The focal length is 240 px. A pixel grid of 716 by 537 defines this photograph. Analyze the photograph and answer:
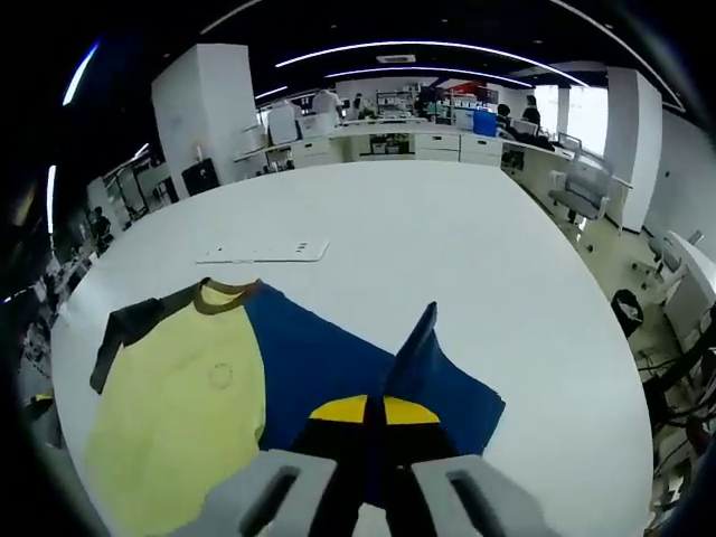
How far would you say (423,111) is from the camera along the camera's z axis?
169.35 inches

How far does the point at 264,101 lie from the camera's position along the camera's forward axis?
4232 millimetres

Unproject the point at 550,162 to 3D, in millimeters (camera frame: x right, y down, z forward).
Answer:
(2059, -1420, 1802)

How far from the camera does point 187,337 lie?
24.5 cm

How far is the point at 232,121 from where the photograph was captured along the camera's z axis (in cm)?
194.6

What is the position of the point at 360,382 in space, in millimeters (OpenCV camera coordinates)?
(-8, 83, 196)

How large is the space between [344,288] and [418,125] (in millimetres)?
2699

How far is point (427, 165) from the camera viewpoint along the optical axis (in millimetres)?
705

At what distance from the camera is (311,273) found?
32.4 cm

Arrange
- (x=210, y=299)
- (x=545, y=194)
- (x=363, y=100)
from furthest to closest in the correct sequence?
(x=363, y=100) > (x=545, y=194) > (x=210, y=299)

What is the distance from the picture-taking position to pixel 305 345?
23.0 cm

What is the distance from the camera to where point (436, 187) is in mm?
537

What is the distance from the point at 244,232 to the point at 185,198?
9.510ft

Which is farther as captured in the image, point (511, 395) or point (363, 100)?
point (363, 100)

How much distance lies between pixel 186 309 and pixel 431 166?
2.544ft

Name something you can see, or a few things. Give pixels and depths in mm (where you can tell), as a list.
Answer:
- flat white strip (264, 251): 384 mm
- blue sleeve (323, 364): 212 mm
- office chair (581, 185)

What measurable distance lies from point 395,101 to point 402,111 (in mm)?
583

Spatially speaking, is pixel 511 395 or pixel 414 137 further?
pixel 414 137
